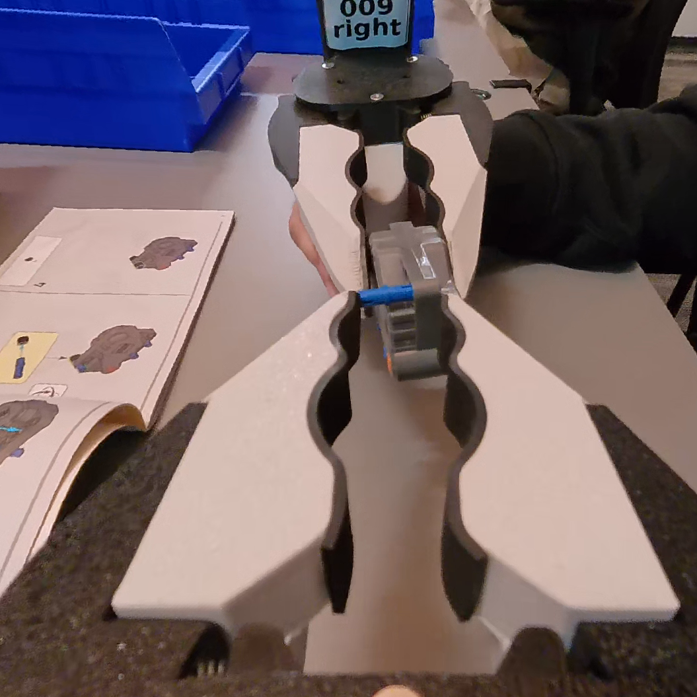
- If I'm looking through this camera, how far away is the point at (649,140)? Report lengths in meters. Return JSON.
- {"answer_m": 0.329}
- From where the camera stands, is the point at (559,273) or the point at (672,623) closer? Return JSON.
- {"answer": "point at (672,623)"}
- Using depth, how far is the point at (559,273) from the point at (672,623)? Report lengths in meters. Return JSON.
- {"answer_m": 0.312}
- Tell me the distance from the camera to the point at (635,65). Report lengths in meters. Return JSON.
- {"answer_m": 1.064}
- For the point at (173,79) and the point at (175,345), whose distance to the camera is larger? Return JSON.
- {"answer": "point at (173,79)"}
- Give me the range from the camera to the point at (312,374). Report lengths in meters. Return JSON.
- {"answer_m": 0.104}
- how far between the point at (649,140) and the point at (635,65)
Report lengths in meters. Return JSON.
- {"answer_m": 0.956}
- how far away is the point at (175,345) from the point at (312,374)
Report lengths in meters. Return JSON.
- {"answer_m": 0.207}
